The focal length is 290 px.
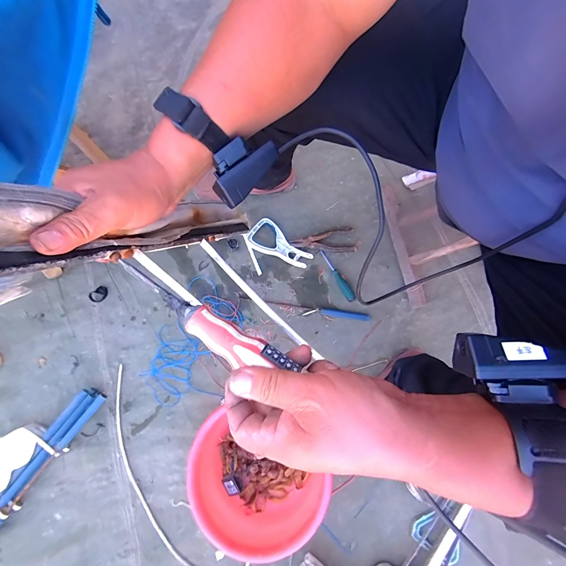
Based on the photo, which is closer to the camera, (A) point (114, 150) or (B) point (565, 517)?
(B) point (565, 517)

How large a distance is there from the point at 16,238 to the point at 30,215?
18 mm

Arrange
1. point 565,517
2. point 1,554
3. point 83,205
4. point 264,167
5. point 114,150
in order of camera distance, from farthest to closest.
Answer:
point 114,150 → point 1,554 → point 264,167 → point 83,205 → point 565,517

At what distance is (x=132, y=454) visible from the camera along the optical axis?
62.6 cm

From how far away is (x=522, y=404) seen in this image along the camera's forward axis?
7.43 inches

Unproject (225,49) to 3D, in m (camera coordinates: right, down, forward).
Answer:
(-0.048, -0.194, 0.245)

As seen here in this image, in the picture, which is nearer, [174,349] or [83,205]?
[83,205]

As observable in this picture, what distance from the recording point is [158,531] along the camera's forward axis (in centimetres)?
57.6

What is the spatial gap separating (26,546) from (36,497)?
3.17 inches

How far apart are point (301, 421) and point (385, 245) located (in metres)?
0.649

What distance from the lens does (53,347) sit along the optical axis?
65.7cm

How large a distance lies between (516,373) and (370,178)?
697mm

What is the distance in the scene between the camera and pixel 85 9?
1.040ft

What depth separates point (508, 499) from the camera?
0.165 m

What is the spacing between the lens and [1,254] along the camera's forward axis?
18.5 centimetres

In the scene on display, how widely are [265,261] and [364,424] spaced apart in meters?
0.580

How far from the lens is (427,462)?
171mm

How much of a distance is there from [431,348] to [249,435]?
62.5 centimetres

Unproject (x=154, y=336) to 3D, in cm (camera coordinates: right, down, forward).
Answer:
(-30.2, 12.5, 69.5)

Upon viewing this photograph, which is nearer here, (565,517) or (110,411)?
(565,517)

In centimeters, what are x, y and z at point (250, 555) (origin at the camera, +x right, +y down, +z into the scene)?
(-5.6, 46.6, 50.4)

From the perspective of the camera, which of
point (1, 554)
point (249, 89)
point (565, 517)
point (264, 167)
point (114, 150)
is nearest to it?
point (565, 517)

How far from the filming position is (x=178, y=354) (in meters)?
0.674
